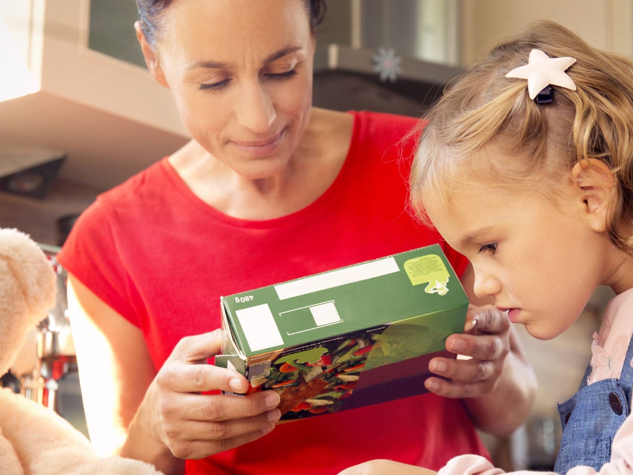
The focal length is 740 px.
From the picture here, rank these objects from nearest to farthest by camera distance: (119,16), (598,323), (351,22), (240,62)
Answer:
(240,62), (119,16), (351,22), (598,323)

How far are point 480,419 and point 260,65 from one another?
1.68 ft

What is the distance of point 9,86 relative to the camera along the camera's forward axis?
110 cm

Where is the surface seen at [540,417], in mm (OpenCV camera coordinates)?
(709, 572, 2393)

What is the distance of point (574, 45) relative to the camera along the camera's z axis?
0.72 m

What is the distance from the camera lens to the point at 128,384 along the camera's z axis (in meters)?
0.93

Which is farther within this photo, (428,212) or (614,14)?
(614,14)

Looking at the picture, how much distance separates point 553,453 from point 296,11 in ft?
6.33

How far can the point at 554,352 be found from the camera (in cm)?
239

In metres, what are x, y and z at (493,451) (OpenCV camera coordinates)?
(0.57, 0.68, 2.40)

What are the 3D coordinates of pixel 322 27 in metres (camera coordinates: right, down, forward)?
(0.01, -0.29, 1.02)

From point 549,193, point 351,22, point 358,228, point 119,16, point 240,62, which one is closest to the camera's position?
point 549,193

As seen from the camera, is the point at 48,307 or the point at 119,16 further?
the point at 119,16

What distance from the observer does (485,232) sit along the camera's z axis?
67 cm

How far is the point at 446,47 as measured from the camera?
6.57 ft

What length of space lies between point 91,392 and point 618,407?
62 cm

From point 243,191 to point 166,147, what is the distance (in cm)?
50

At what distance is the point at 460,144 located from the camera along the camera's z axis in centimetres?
70

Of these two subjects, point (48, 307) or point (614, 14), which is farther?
point (614, 14)

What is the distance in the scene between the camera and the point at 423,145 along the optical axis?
2.53ft

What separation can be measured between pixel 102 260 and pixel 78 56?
1.45 ft

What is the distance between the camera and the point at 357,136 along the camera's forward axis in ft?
3.26

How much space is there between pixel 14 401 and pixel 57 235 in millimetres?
698
